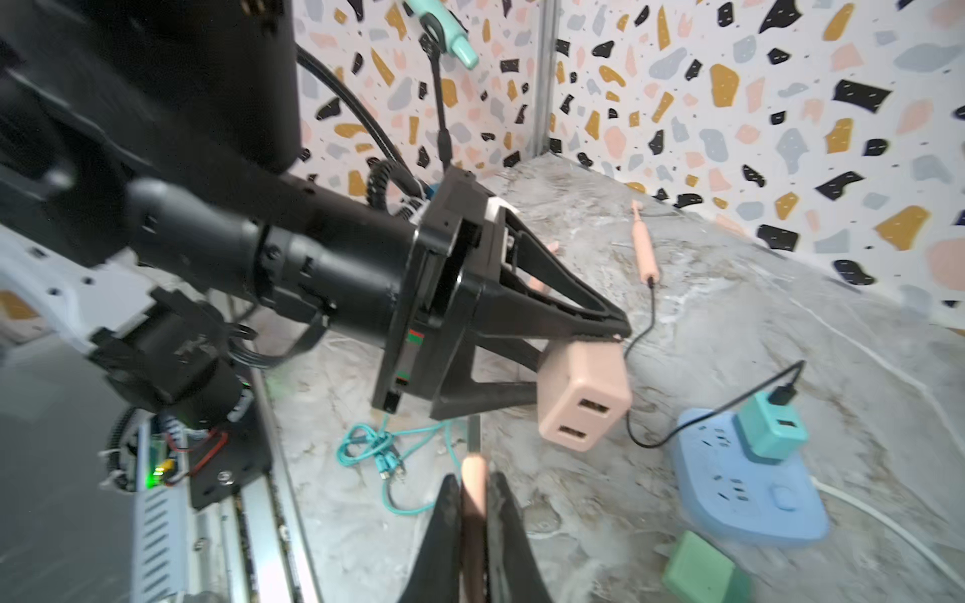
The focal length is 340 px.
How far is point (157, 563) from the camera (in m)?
0.289
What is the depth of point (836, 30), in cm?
41.6
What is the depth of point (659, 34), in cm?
56.9
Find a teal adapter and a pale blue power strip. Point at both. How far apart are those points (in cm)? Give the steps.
Teal adapter: at (772, 430), depth ≈ 26.4 cm
Pale blue power strip: at (749, 501), depth ≈ 27.2 cm
Difference across the image ≈ 5.7 cm
Depth difference = 27.2 - 26.4 = 0.8 cm
Total distance = √(difference across the image² + depth difference²) = √(5.7² + 0.8²) = 5.8 cm
